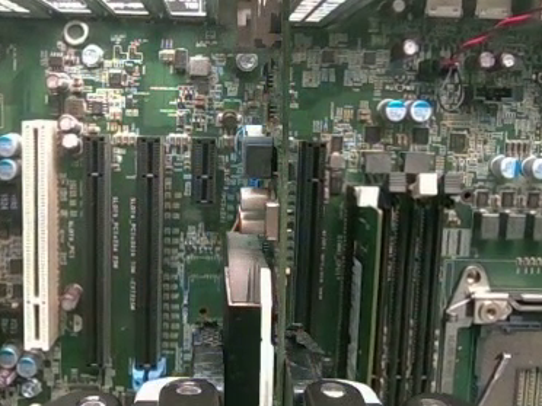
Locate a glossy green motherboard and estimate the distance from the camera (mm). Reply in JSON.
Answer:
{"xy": [181, 88], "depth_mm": 215}

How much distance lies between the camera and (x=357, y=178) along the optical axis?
0.745ft

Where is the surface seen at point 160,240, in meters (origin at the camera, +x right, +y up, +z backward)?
(-0.043, -0.015, -0.222)

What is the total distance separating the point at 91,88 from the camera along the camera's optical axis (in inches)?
8.32

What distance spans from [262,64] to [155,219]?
0.238 ft

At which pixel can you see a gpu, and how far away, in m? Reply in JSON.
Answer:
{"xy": [242, 365], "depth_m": 0.125}

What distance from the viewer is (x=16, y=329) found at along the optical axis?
22.0cm

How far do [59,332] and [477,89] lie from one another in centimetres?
18.5

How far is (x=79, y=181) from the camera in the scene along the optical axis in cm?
21.5

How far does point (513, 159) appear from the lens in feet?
0.739

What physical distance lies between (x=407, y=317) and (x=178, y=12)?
0.147 metres

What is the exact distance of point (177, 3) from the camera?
7.33 inches

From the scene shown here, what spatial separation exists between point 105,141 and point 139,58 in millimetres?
34

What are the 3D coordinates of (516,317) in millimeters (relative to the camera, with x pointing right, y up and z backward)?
(98, -46, -240)

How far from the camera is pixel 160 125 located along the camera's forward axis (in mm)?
217

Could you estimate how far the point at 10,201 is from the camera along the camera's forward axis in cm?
21.3
